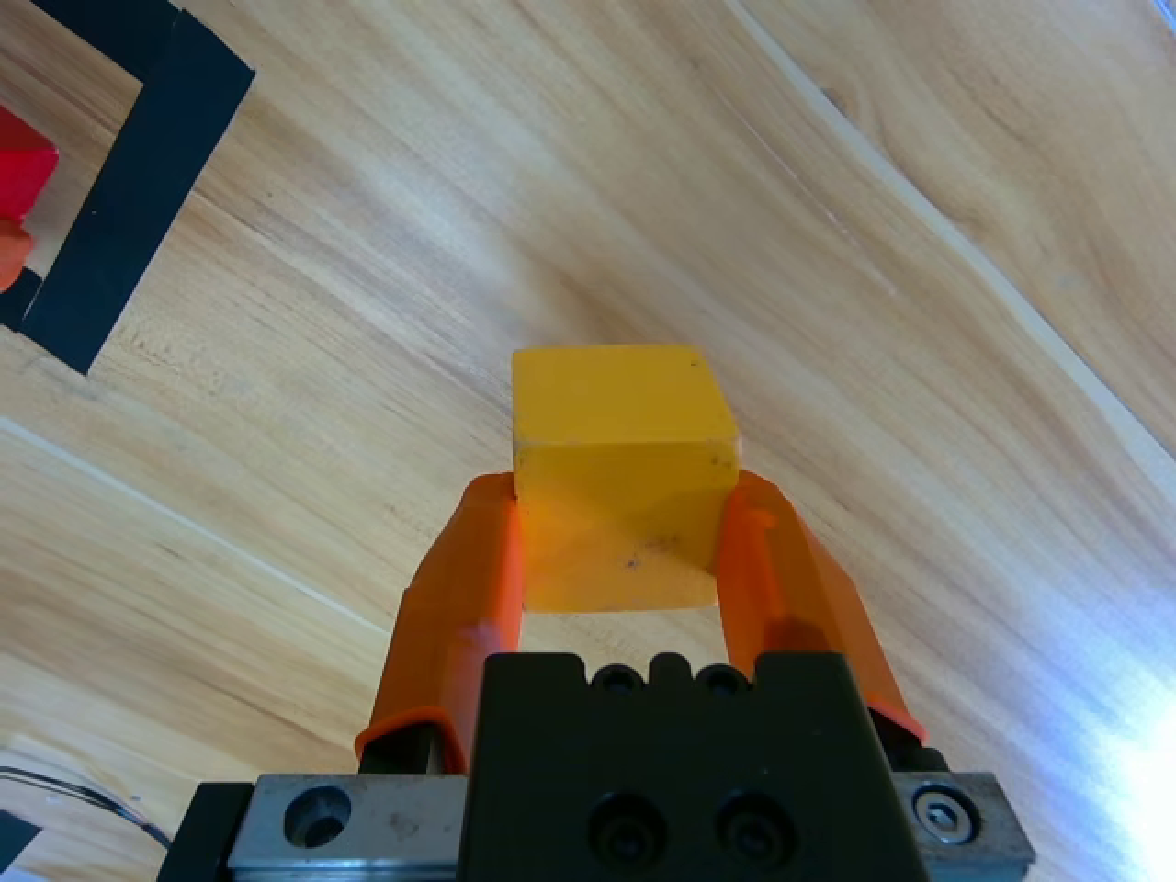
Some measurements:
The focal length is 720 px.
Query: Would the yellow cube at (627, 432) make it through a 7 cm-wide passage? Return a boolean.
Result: true
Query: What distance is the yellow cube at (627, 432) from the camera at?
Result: Depth: 12.8 cm.
